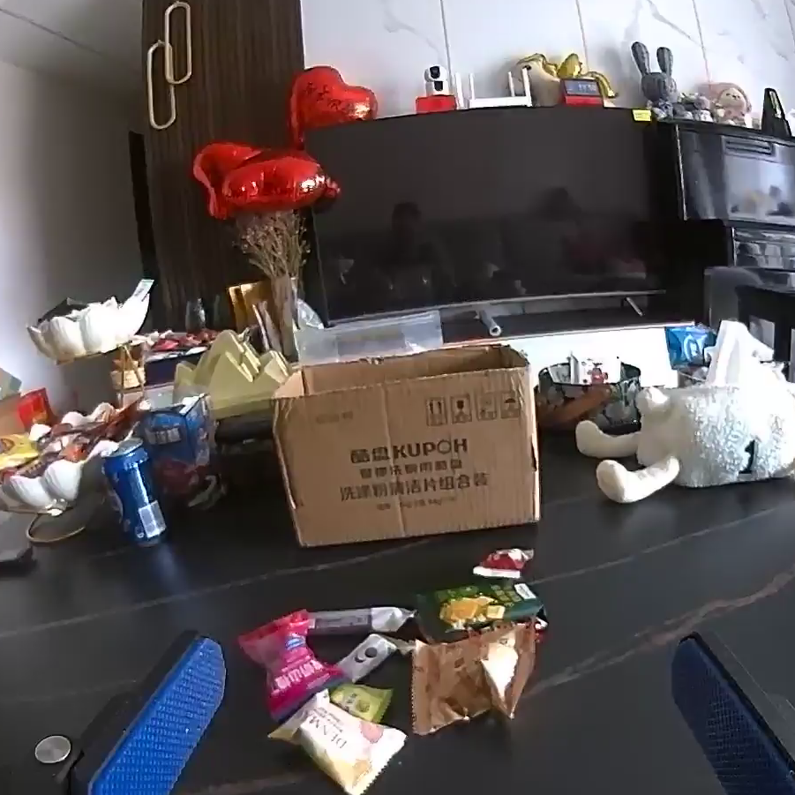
Prompt: Exceeds 90 mm in width: the cardboard box at <423, 442>? Yes or no?
Response: Yes

Prompt: Report the depth value at the cardboard box at <423, 442>.
Response: 471 mm

Prompt: Estimate the camera's range to the blue can at <129, 474>.
Response: 522 mm

